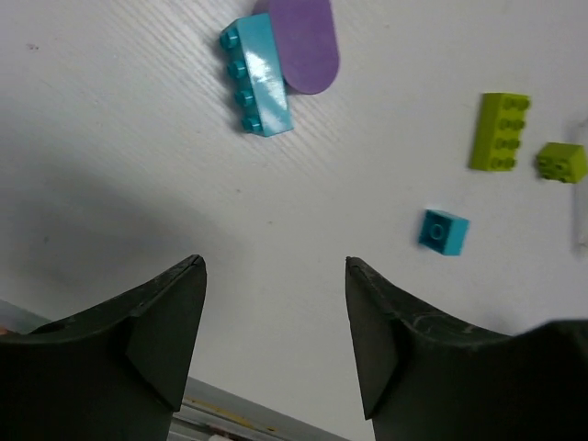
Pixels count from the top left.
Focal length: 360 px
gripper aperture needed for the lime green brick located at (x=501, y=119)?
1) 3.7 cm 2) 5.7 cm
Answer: 1)
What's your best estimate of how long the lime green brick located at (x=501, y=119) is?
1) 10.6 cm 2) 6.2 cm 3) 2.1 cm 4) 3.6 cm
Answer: 2)
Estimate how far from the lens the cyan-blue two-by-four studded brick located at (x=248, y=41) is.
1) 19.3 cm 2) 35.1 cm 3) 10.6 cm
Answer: 1)
